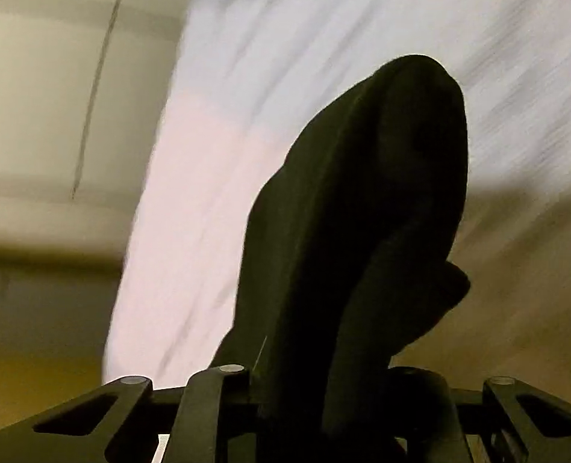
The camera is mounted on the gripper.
Could you estimate how far pixel (24,264) is from the camera? Answer: Approx. 243.7 cm.
So is pixel (172,116) further from the camera than 60 cm, would you say? Answer: Yes.
Need to know if pixel (158,202) is further from the camera than pixel (265,79). Answer: Yes.
What's the depth of pixel (262,175) in this frame? Answer: Approx. 60.3 cm.
